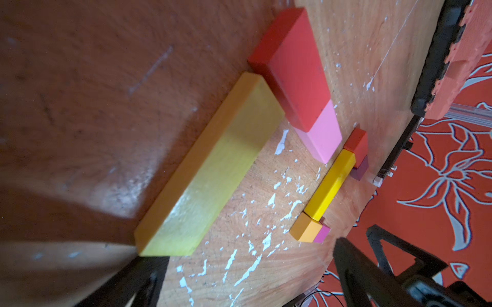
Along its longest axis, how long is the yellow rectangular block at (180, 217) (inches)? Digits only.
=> 3.5
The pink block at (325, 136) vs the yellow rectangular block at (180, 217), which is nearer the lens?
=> yellow rectangular block
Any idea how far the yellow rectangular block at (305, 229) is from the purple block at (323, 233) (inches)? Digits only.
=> 3.4
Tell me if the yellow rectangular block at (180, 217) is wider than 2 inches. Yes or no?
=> No.
